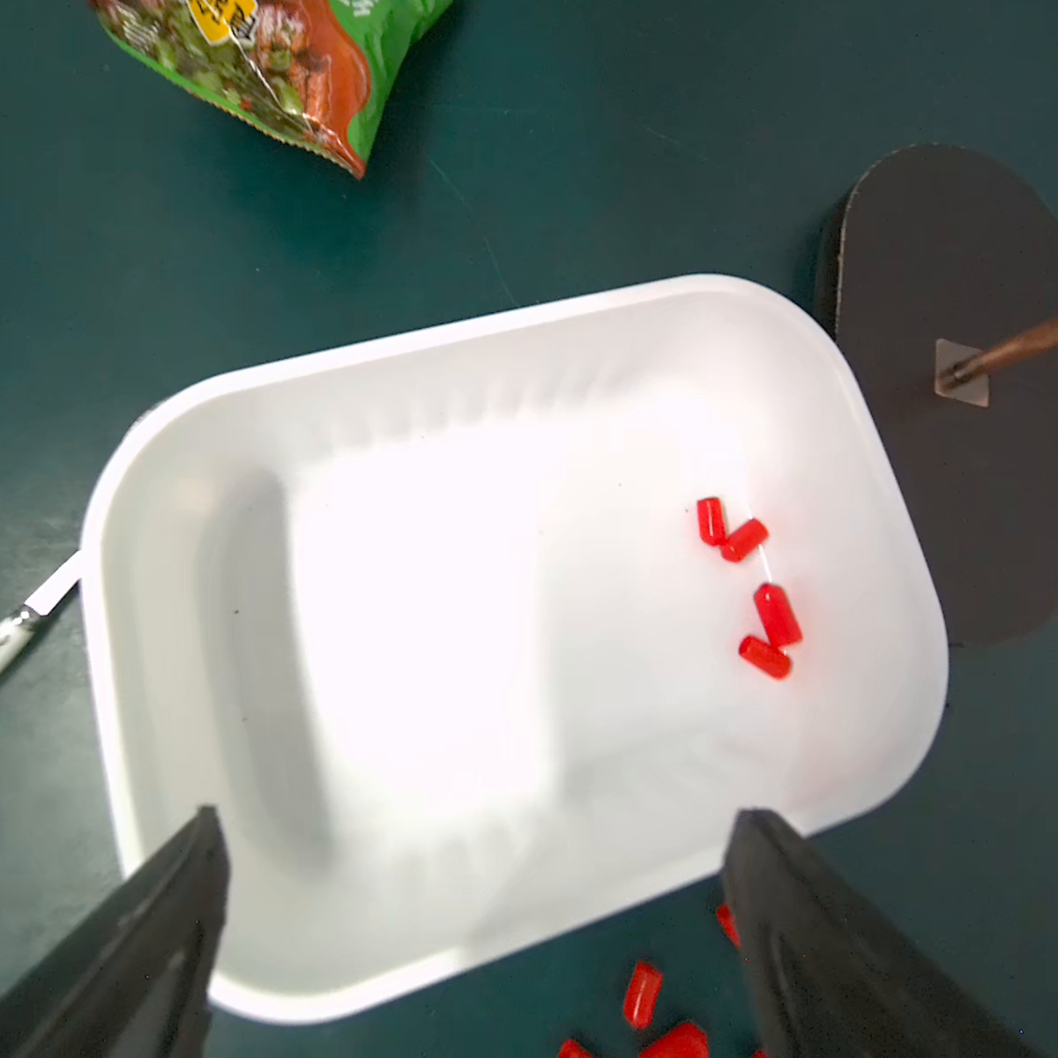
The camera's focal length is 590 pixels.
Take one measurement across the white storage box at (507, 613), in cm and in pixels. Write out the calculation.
Physical span ≈ 26.7 cm
Edge pixels: (104, 759), (892, 476)
Span in pixels = √((892 - 104)² + (759 - 476)²) = 837 px
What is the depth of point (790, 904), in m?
0.078
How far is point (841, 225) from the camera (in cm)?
27.6
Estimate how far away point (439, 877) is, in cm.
21.4
